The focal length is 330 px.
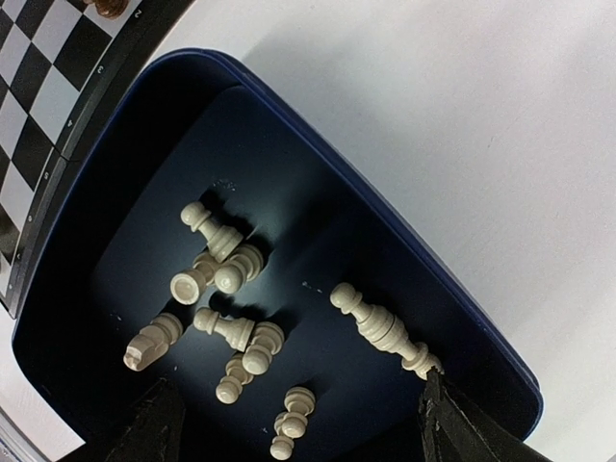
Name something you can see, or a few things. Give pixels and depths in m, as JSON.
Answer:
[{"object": "dark blue tray", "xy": [318, 241], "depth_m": 0.142}]

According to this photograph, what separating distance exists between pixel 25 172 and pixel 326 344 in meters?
0.193

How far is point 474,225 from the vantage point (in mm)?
133

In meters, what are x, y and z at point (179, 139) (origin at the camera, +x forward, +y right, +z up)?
(0.140, -0.055, 0.042)

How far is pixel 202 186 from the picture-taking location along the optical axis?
5.68 inches

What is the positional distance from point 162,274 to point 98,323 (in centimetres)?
6.5

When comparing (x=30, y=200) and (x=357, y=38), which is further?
(x=30, y=200)

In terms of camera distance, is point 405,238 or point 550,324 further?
point 550,324

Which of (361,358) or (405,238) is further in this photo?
(361,358)

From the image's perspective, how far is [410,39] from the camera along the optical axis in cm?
12.0

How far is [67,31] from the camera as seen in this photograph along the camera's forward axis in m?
0.122

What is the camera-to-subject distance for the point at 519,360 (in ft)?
0.281

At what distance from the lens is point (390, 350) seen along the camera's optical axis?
13.5cm

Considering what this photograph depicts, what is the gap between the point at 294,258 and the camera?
14.6cm

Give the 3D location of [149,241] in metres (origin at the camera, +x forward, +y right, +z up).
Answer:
(0.154, -0.076, -0.005)

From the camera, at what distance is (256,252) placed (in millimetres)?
143

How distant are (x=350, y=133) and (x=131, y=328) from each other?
0.517 ft

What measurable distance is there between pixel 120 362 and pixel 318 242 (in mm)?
141
